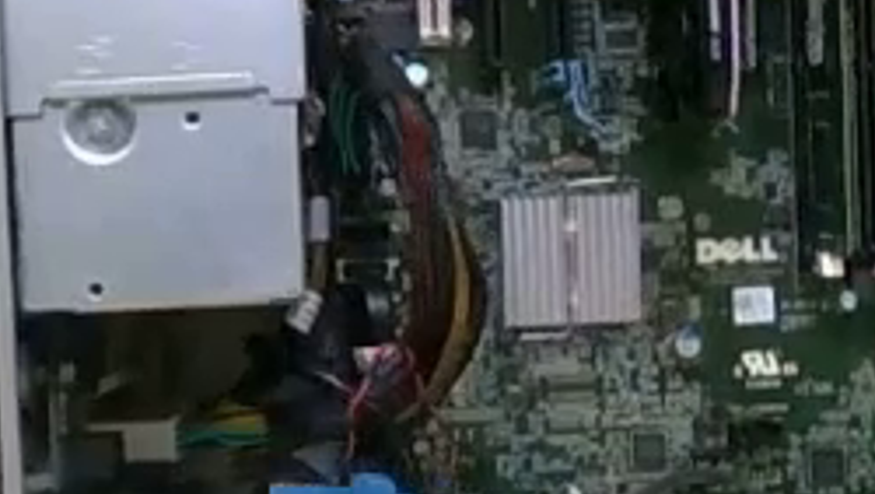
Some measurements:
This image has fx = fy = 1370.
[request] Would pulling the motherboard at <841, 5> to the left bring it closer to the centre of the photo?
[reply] Yes
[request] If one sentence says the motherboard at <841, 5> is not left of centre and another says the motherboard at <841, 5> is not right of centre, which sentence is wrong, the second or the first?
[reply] The second
